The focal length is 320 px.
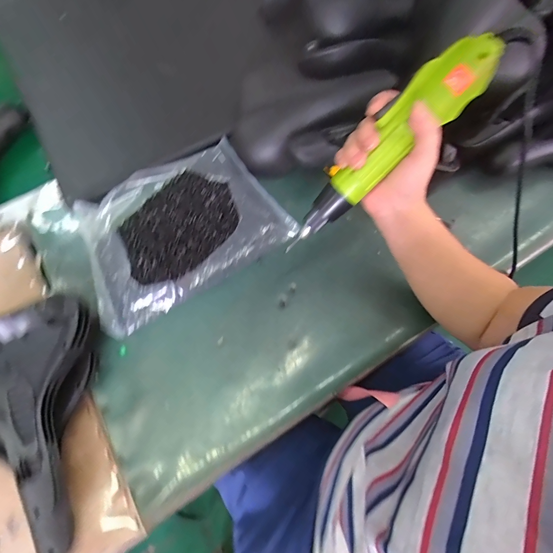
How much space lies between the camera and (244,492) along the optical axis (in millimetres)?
452

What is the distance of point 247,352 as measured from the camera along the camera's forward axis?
17.11 inches

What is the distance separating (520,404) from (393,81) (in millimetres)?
393

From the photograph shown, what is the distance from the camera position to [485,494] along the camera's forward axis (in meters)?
0.194

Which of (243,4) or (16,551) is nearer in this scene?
(16,551)

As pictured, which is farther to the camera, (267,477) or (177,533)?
(177,533)

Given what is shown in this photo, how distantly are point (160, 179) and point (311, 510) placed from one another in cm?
54.3

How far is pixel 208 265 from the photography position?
46.8 centimetres

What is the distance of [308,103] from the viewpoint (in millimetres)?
440

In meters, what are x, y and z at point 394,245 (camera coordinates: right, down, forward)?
(0.139, -0.037, 0.374)

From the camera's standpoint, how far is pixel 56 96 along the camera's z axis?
2.160 ft

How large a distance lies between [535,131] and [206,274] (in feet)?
1.808

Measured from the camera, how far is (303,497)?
0.423 metres

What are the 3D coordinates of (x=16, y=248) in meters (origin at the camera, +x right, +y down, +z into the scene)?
(-0.419, -0.045, 0.512)

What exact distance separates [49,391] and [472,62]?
54.9 cm

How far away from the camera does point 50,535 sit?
1.145 ft

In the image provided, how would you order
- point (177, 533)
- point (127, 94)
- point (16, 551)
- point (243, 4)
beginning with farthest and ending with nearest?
point (177, 533), point (127, 94), point (243, 4), point (16, 551)

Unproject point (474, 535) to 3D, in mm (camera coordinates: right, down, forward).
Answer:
(113, 147, 181)

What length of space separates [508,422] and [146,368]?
15.76 inches

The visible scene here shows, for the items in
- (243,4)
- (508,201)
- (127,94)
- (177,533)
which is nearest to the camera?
(508,201)

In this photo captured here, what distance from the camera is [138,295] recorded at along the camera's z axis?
17.61 inches

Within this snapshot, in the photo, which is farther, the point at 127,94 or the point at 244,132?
the point at 127,94

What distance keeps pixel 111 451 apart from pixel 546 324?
0.496 m
